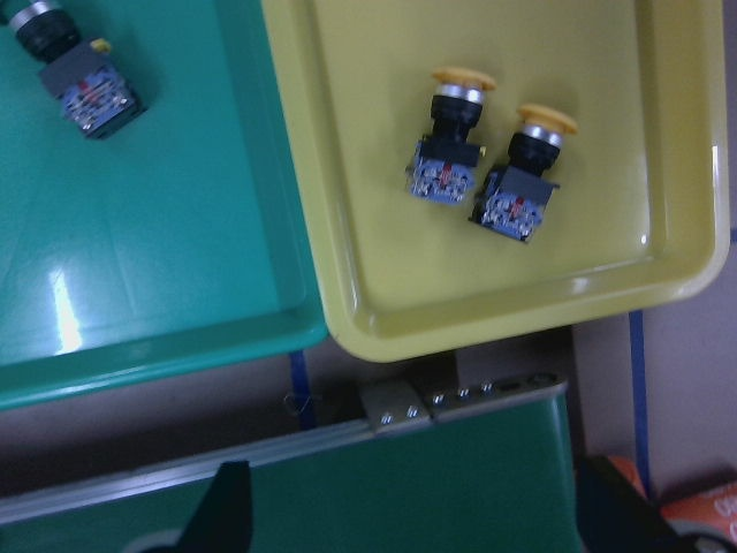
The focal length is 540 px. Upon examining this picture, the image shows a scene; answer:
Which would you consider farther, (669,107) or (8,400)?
(669,107)

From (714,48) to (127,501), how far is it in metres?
0.41

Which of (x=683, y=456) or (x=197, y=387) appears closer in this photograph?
(x=197, y=387)

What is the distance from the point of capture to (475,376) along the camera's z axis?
1.194 ft

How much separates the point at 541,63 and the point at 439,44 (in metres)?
0.07

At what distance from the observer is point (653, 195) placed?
35.5 cm

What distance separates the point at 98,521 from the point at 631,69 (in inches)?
15.97

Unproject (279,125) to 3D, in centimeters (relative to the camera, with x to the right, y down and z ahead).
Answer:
(-5.2, -8.6, 30.4)

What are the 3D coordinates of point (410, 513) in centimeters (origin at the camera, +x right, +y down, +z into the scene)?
(2.2, 13.1, 29.8)

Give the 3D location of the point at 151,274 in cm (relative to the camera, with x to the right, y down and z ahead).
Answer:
(-13.1, -0.1, 32.0)

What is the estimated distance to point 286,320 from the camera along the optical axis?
0.33 metres

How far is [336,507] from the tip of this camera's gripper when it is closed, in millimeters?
151

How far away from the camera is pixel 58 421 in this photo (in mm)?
331

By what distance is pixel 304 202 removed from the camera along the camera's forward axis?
298 millimetres

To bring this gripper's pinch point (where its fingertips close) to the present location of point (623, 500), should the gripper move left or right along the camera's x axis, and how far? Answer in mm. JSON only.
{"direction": "right", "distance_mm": 44}

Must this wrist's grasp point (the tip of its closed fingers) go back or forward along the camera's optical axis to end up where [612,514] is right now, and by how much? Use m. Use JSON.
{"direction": "back", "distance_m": 0.037}

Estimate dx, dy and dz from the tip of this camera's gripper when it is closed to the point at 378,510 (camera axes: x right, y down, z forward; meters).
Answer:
(-0.008, 0.071, 0.135)

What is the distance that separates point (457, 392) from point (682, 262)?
0.587ft

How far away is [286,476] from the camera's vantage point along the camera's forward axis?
11.19 inches

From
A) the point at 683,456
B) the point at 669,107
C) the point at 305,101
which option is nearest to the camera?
the point at 305,101

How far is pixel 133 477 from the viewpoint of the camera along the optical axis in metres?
0.29

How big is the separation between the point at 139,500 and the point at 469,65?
307 millimetres

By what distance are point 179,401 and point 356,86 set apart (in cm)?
22.3

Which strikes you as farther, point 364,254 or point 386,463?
point 364,254

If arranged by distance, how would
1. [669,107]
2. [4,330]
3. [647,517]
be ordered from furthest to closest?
[669,107]
[4,330]
[647,517]

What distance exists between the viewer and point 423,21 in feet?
1.04

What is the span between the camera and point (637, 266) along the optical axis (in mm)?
359
